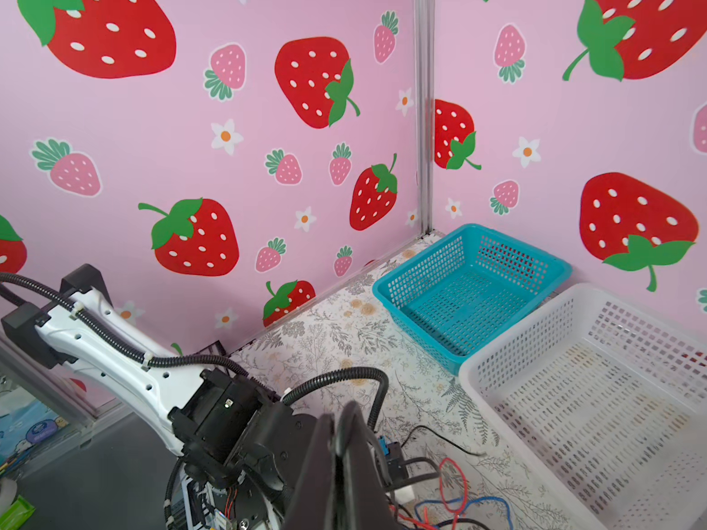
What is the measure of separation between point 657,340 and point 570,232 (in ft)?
0.78

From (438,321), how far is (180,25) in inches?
28.74

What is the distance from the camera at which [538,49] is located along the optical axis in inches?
22.78

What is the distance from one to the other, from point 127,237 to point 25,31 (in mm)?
305

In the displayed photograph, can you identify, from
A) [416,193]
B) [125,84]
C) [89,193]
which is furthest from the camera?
[416,193]

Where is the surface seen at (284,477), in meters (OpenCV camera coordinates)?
(-0.061, 0.174, 0.267)

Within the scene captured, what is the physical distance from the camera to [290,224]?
2.472ft

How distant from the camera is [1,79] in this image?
15.68 inches

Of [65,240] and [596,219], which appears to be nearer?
[65,240]

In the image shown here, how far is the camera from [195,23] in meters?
0.49

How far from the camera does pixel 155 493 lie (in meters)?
0.53

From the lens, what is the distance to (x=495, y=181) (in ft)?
2.54

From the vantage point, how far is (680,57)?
0.45 metres

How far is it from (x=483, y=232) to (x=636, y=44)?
404 mm

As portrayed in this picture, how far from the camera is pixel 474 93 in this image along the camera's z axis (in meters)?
0.72

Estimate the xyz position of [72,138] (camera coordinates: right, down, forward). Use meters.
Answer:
(-0.452, -0.191, 0.464)

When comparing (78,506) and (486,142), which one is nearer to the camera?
(78,506)

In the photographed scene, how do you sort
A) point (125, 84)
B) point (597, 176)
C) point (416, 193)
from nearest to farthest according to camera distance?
point (125, 84) < point (597, 176) < point (416, 193)

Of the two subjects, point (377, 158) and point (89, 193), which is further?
point (377, 158)

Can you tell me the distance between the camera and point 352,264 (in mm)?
935

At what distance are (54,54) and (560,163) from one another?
0.89 metres

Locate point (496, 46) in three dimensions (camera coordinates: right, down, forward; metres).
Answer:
(0.294, -0.423, 0.634)

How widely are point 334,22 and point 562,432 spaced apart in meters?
0.82
